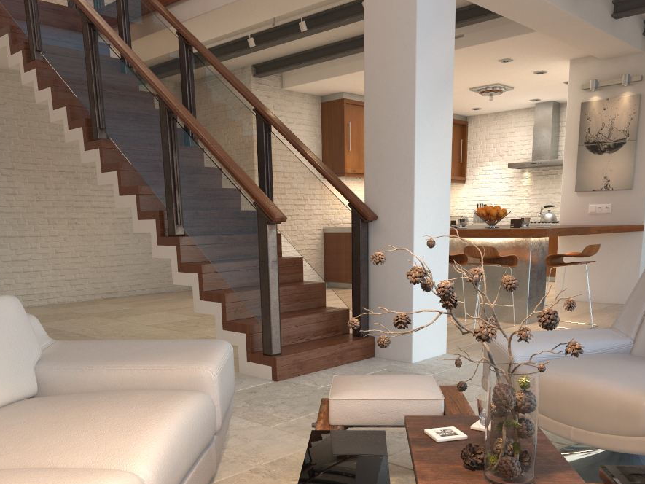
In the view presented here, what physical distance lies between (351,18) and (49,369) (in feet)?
16.9

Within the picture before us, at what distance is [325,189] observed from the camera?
4.97 metres

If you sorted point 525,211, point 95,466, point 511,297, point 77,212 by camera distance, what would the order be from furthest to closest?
point 525,211
point 77,212
point 511,297
point 95,466

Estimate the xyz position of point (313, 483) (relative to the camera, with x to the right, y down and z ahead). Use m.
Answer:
(-0.02, 0.64, 1.62)

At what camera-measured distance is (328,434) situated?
202cm

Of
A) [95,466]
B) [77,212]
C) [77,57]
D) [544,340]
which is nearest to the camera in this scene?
[95,466]

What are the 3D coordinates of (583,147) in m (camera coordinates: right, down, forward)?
(3.08, -1.09, 7.86)

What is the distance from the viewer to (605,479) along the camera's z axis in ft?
5.24

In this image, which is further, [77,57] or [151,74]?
[77,57]

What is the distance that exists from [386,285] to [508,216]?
294 inches

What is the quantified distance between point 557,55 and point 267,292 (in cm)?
537

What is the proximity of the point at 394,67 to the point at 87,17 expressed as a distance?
8.23ft

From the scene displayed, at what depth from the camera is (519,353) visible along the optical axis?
2574mm

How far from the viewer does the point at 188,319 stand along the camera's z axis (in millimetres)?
6884

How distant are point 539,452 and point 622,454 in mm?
1020

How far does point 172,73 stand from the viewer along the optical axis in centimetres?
626

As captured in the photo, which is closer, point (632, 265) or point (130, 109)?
point (130, 109)

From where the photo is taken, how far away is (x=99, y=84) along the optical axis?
5.42 m

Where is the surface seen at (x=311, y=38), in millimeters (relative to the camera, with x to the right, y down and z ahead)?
(-123, -2260, 7876)

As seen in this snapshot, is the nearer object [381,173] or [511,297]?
[381,173]

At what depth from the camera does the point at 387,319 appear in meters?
4.66

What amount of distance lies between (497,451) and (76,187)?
8.38m

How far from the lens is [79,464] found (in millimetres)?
1596
